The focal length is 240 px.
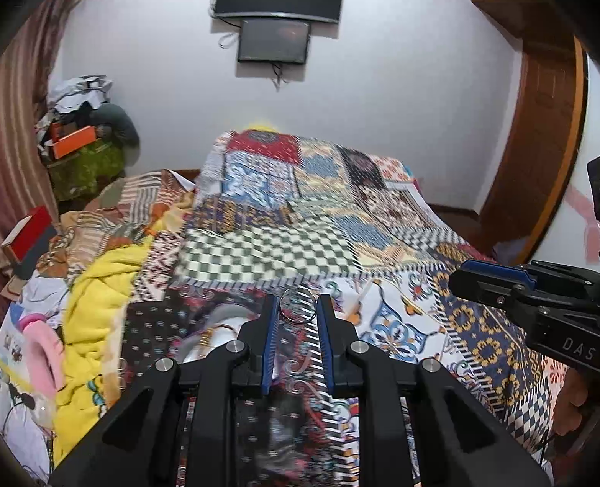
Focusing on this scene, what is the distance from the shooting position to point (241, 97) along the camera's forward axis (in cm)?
120.4

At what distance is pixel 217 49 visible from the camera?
97.1 centimetres

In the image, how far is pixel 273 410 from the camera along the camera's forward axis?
0.583 feet

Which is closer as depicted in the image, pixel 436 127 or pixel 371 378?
pixel 371 378

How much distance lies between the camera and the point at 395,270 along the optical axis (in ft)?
1.067

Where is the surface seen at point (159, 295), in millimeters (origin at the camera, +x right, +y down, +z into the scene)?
(-182, 68, 261)

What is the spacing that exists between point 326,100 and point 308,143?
73.0 cm

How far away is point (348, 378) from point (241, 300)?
23.6 centimetres

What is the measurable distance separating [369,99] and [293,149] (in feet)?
3.090

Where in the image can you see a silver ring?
(298,311)

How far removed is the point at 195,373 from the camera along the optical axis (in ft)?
0.212

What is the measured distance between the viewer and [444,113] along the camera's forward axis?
133.1 centimetres

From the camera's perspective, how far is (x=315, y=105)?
129.6cm

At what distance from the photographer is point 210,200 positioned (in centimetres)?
51.5

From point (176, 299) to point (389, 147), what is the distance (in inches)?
66.02

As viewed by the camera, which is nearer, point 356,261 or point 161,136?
point 356,261

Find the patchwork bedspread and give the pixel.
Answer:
[266, 260]

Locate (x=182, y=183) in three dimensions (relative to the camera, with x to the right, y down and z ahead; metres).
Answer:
(-0.480, -0.245, 0.861)

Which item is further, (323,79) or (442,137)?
(442,137)
